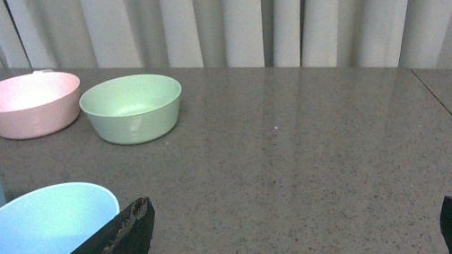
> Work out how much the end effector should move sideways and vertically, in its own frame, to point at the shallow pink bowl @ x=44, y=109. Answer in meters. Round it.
left: 0.25 meters, then down: 0.12 meters
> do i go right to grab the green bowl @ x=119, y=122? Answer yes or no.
no
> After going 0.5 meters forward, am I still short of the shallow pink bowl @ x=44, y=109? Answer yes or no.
no
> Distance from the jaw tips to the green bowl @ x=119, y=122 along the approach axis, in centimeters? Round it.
25 centimeters
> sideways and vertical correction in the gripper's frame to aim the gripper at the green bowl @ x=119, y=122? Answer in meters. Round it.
left: 0.16 meters, then down: 0.12 meters
